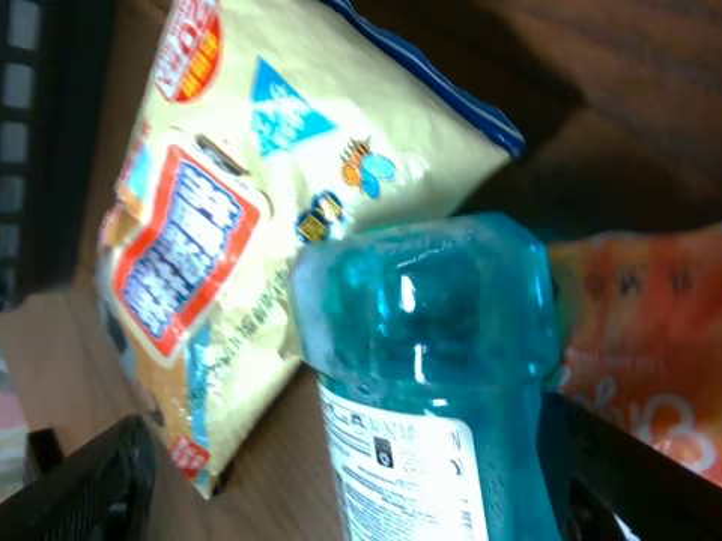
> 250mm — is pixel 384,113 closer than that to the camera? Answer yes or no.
yes
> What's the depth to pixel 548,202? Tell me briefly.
In camera coordinates, pixel 548,202 has a depth of 126mm.
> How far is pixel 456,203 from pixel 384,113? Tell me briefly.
Pixel 384,113 lies at a distance from pixel 456,203 of about 28mm.
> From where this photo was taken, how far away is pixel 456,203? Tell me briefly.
The distance between the lens and pixel 456,203 is 120mm.
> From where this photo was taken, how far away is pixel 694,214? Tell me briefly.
The distance from the camera to pixel 694,214 is 106mm.
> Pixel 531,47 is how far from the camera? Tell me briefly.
The z-distance from the camera to pixel 531,47 is 127mm.
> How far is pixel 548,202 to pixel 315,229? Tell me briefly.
In the real scene, pixel 548,202 and pixel 315,229 are separated by 62mm, point to point.
